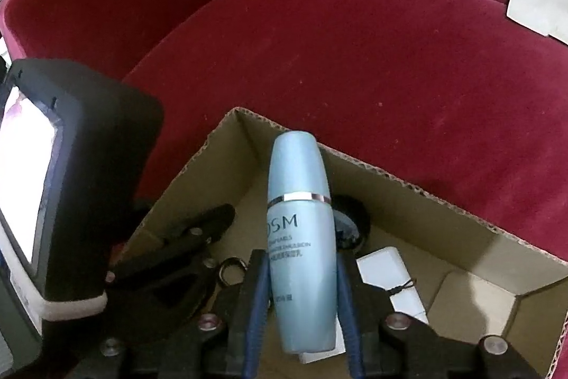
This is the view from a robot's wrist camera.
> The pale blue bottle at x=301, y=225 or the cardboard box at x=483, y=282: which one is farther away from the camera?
The cardboard box
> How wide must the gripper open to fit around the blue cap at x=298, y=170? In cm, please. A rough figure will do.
2 centimeters
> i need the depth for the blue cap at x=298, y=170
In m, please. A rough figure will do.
0.12 meters
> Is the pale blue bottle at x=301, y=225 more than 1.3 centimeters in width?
Yes
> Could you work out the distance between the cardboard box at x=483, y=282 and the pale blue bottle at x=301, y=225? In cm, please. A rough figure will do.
14 centimeters
